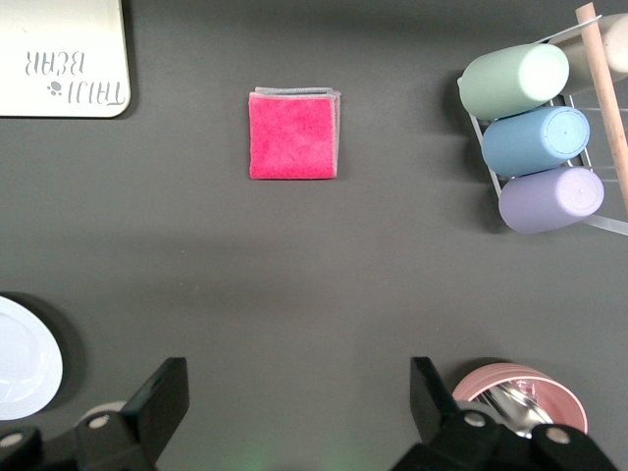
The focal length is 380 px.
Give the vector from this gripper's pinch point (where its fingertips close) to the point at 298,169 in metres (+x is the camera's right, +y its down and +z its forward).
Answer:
(-0.014, -0.152, 0.356)

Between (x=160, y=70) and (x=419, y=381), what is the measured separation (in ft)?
1.75

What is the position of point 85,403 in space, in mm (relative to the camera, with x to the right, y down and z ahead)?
(-395, 285, 643)

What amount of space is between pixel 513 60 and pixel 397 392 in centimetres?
50.4

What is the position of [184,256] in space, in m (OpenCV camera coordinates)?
(-0.200, 0.030, 0.576)

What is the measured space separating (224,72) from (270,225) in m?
0.22

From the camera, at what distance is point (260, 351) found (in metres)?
0.61

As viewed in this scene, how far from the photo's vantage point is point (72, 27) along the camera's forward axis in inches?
19.76

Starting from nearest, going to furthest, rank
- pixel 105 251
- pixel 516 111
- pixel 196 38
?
pixel 516 111
pixel 196 38
pixel 105 251

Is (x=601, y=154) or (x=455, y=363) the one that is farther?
(x=455, y=363)

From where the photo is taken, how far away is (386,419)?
2.092ft

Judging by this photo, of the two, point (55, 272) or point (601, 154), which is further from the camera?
point (55, 272)

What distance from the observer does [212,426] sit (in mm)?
647

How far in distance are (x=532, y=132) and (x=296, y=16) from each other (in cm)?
32.5

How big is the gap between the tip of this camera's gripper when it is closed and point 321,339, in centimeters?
45.2

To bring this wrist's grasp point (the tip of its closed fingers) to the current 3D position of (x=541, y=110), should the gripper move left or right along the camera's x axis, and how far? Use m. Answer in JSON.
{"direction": "right", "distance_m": 0.246}

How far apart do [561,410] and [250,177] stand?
0.57m

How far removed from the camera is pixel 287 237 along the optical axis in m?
0.56

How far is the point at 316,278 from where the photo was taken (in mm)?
579

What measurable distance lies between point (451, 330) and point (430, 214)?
0.19 m

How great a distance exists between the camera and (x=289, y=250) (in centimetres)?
57.0

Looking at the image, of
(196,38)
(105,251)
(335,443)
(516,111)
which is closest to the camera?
(516,111)

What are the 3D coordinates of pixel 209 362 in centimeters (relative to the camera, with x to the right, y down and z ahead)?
(-17.6, 20.5, 61.8)

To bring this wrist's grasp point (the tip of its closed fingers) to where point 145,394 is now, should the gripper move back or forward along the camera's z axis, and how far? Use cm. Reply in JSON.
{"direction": "back", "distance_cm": 4.2}

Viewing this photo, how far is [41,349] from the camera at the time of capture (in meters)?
0.60

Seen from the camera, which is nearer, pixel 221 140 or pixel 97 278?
pixel 221 140

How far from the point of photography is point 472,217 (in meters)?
0.55
